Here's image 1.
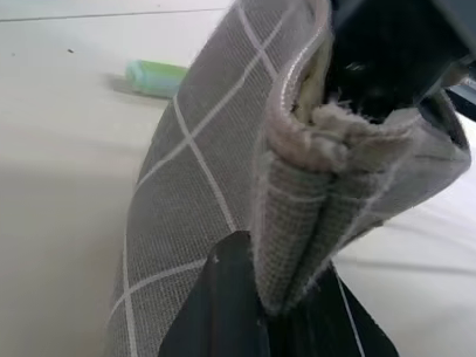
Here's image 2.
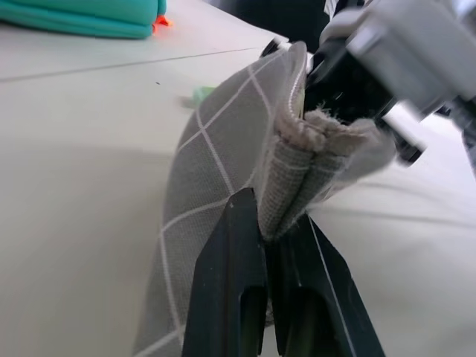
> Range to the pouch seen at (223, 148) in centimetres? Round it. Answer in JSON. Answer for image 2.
{"value_cm": 12}
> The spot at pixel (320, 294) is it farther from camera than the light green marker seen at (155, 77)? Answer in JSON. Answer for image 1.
{"value": false}
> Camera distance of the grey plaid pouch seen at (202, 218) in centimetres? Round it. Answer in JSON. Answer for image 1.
{"value_cm": 11}
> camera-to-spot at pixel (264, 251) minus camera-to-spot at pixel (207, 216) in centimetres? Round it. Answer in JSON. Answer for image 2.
{"value_cm": -4}
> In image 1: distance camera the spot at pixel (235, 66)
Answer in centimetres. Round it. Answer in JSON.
{"value_cm": 13}
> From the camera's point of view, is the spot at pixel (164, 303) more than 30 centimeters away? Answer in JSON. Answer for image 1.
{"value": false}
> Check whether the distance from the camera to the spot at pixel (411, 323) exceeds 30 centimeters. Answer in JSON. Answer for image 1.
{"value": false}
